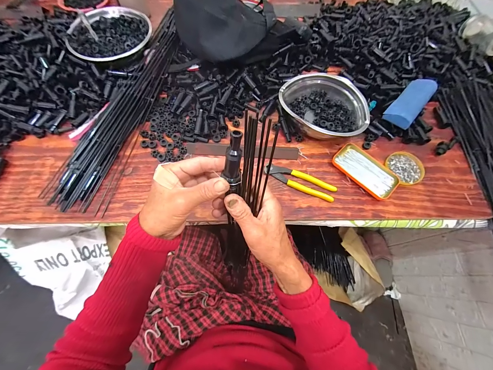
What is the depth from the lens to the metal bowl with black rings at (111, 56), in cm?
61.0
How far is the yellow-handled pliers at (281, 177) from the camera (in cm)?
48.5
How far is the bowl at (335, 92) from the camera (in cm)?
53.5
